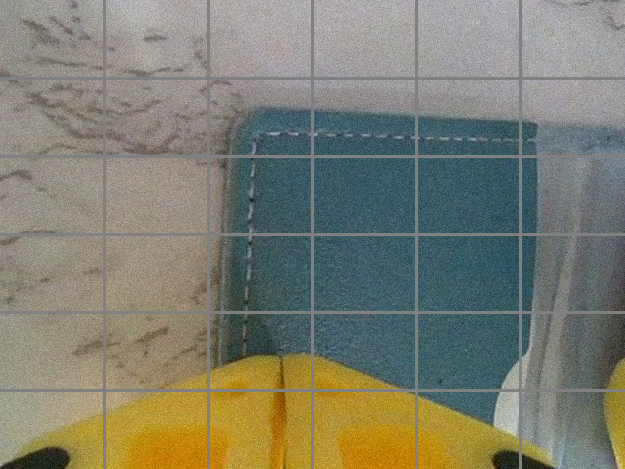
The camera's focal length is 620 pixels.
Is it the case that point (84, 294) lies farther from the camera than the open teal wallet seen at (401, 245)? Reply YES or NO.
NO
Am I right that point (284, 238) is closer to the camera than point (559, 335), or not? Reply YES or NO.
YES
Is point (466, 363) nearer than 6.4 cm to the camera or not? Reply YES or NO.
NO
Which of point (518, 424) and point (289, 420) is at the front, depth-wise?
point (289, 420)
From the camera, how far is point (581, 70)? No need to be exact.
12 cm
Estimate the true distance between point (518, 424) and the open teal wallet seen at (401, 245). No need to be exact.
5 cm
